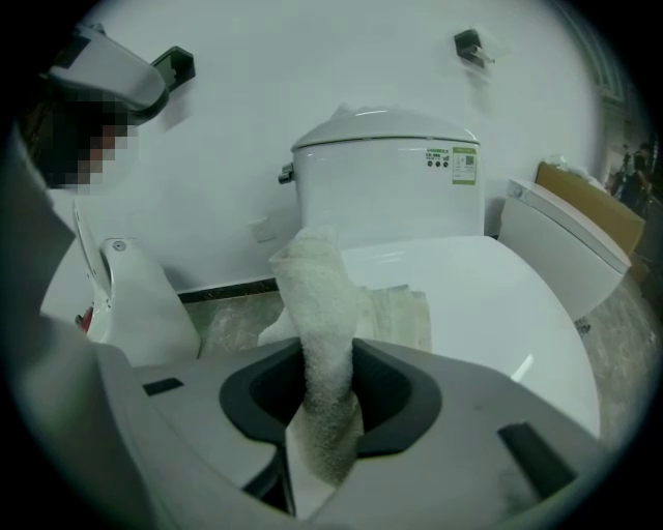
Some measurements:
what's the real distance pixel (280,193) to pixel (197,177)
35.6 cm.
Has pixel (197,177) got more than 100 cm of space between it and the camera? (yes/no)
No.
Of pixel (314,196) and pixel (231,143), which is a longer way from the camera?
Pixel (231,143).
Would you say pixel (280,193) sits under 30 cm away from the camera? (yes/no)
No.
Pixel (231,143) is how far from pixel (451,162)?
65.4 cm.
How far back from the lens is pixel (451,162)?
22.2 cm.
